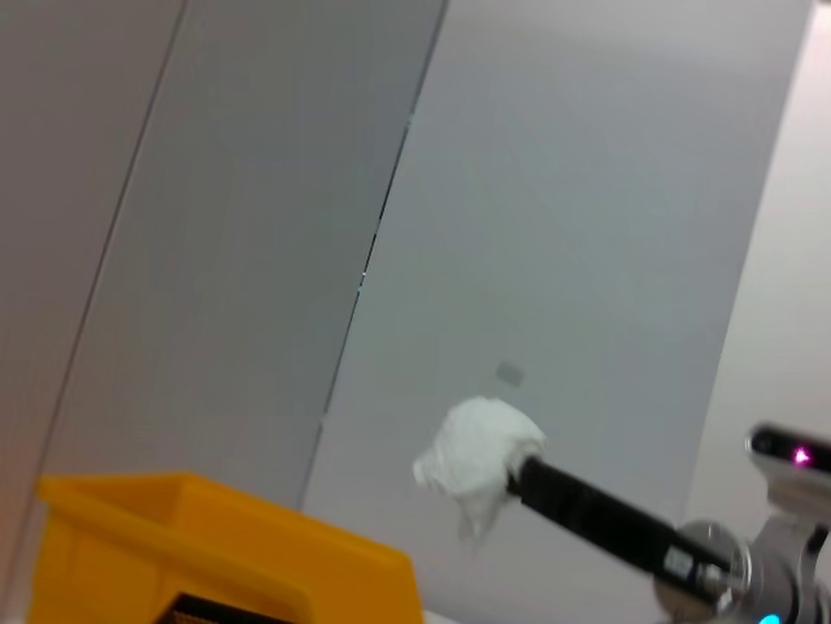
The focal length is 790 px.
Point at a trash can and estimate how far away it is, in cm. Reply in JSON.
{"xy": [209, 553], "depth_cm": 40.3}
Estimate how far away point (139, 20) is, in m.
0.53
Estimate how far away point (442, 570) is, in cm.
85.0
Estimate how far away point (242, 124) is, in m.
0.65
